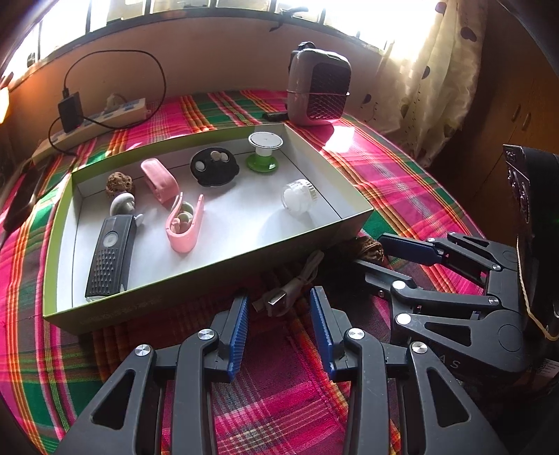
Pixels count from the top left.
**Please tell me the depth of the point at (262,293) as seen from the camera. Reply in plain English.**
It's 0.137 meters away.

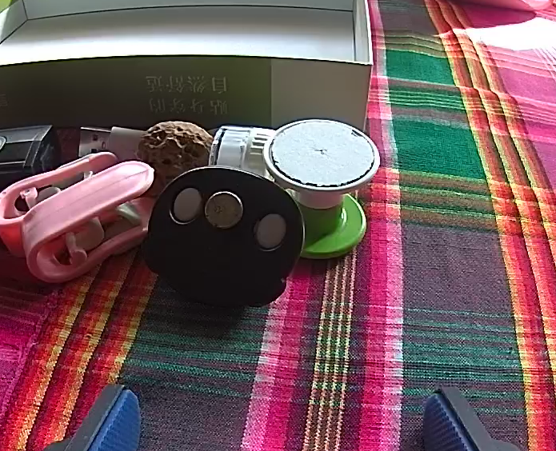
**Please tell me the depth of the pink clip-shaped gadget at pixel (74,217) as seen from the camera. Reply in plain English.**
It's 0.138 meters away.

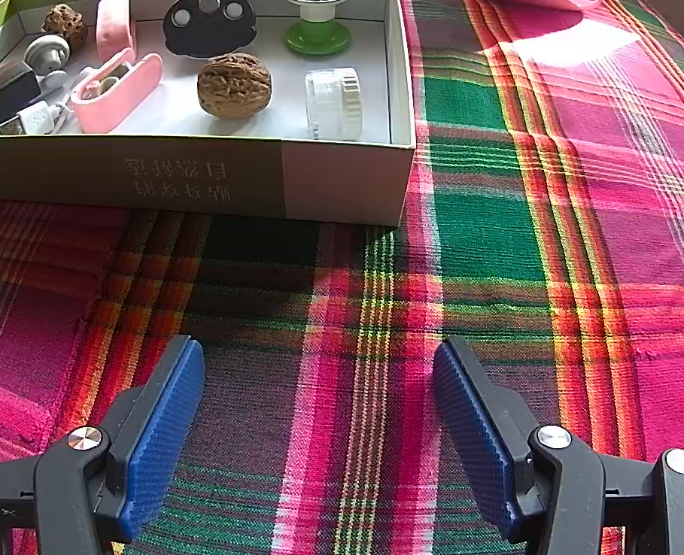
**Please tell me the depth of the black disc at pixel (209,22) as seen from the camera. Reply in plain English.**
It's 0.194 meters away.

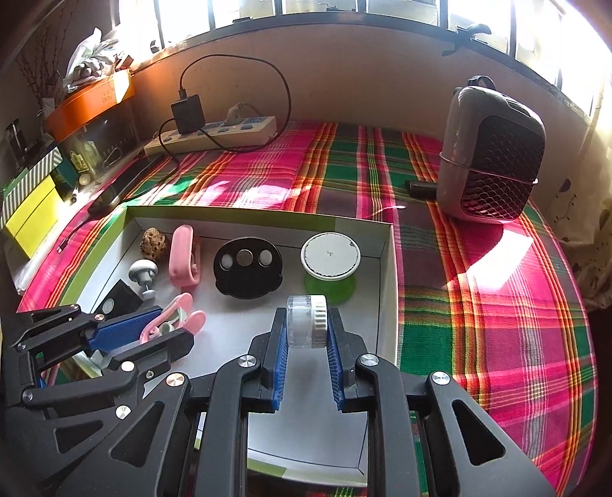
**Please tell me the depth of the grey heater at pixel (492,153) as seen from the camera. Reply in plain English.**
It's 0.132 meters away.

